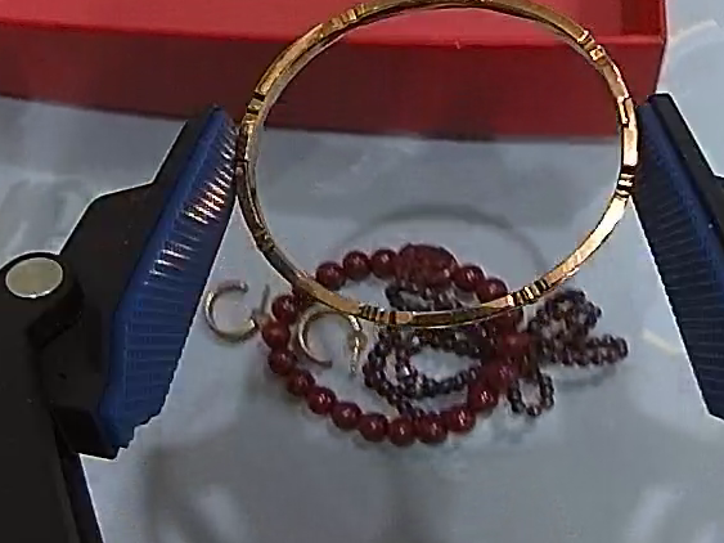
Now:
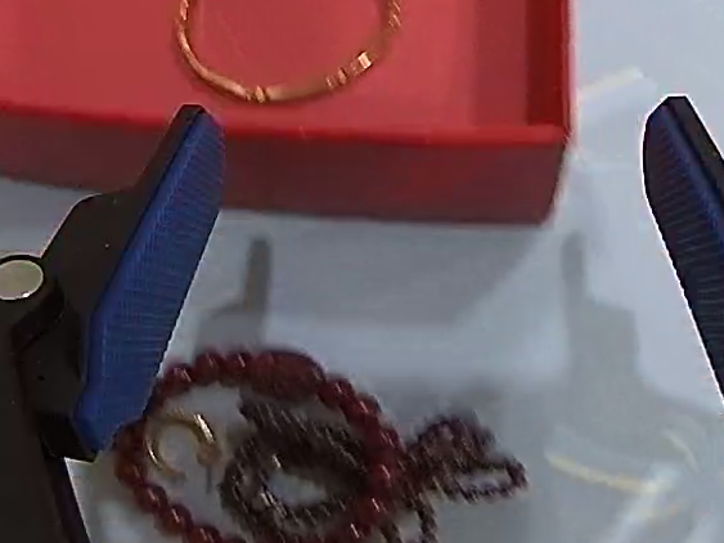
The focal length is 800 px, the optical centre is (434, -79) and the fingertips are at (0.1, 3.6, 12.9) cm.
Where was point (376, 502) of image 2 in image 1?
[503, 372]
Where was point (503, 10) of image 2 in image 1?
out of view
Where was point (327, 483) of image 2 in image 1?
[461, 359]
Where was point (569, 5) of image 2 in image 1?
out of view
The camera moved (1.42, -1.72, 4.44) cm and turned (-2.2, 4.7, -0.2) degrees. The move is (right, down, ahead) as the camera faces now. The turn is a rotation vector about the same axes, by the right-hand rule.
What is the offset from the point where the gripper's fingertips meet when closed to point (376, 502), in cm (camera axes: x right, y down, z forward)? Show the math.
Match in image 1: (503, 372)
Lens distortion: too large to triangulate
Estimated depth: about 12.8 cm
Right of the camera: about -1.2 cm
Down from the camera: about 11.6 cm
From the fingertips = (right, down, depth) - fingertips = (-1.2, 11.6, 12.8) - (0.1, 3.6, 12.9) = (-1.3, 8.0, -0.1) cm
Would closing now pinch that exact spot? no
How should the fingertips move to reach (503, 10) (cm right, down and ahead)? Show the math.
Match in image 1: out of view, so can't triangulate
Estimated depth: about 21.4 cm
Right of the camera = (x - centre x) * depth / focal length = (503 - 434) * 21.4 / 800 = 1.8 cm
Down from the camera = (y - centre y) * depth / focal length = (10 - (-79)) * 21.4 / 800 = 2.4 cm
From the fingertips = (right, down, depth) - fingertips = (1.8, 2.4, 21.4) - (0.1, 3.6, 12.9) = (1.7, -1.2, 8.5) cm
Would closing now pinch that exact spot? no
